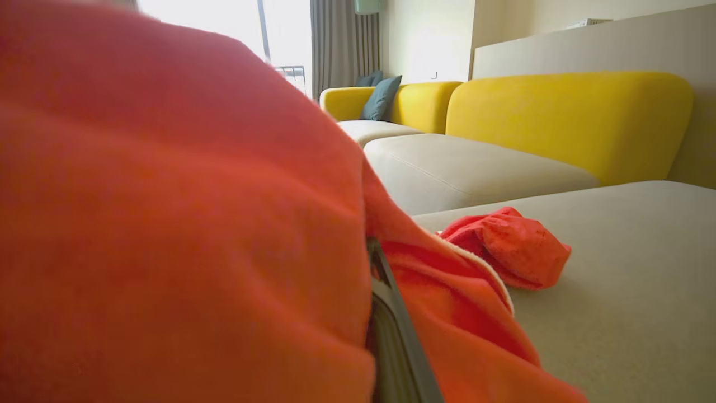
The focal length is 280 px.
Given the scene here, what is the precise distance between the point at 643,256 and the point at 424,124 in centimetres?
174.9

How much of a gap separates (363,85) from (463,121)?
7.206 ft

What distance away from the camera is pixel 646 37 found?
1.003m

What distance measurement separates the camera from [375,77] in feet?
11.147

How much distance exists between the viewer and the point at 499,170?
0.911 metres

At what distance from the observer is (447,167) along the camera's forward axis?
1.030 meters

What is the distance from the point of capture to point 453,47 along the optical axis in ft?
7.318

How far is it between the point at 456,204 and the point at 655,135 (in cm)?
67.4

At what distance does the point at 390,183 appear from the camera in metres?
1.330

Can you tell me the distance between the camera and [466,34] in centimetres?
206.1

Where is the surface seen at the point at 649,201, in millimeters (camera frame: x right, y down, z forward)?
(698, 2, 637)

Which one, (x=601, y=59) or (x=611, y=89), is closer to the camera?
(x=611, y=89)

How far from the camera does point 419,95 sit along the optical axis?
2111mm

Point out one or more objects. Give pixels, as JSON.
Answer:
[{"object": "bright window", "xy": [223, 28]}]

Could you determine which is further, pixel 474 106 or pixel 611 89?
pixel 474 106

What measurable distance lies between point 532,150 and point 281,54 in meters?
3.475

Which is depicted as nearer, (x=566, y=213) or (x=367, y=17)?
(x=566, y=213)

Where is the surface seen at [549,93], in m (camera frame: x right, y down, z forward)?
(0.784, -0.434, 1.110)
